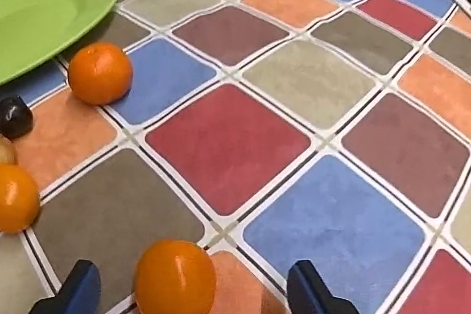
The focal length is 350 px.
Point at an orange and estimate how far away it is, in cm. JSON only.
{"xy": [174, 277], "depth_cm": 11.6}
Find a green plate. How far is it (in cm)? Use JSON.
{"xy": [28, 23], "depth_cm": 29.5}
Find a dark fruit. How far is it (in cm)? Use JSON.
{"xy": [12, 118], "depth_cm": 19.1}
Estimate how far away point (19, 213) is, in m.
0.148
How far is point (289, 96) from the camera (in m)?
0.202
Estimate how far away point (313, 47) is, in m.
0.231
